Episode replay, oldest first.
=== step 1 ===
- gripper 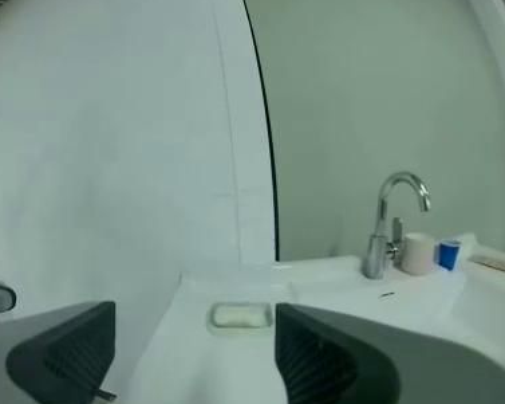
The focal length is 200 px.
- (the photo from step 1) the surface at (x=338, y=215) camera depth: 27.4 inches
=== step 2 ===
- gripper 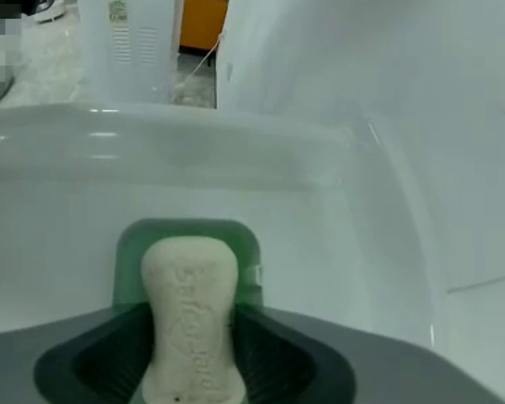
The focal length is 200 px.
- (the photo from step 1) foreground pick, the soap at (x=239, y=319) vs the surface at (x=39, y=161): The soap at (x=239, y=319)
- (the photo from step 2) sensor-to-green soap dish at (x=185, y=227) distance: 4.1 inches
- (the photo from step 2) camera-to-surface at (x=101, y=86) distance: 18.4 inches
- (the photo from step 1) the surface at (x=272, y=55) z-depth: 25.3 inches
